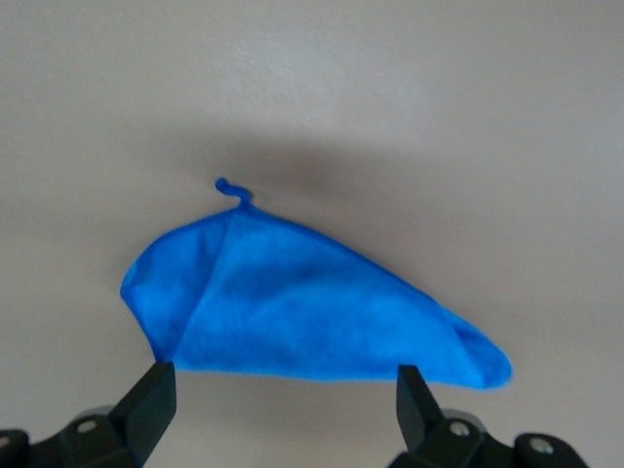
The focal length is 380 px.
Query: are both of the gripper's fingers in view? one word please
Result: yes
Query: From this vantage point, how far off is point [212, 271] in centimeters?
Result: The camera is 31.2 centimeters from point [212, 271].
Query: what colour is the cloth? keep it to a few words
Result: bright blue
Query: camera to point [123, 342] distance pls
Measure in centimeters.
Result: Looks like 33.8 centimeters.
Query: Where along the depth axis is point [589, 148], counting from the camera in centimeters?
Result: Maybe 29.3 centimeters.
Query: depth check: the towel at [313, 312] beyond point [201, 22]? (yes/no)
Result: Yes
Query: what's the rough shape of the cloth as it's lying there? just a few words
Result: roughly a long triangle
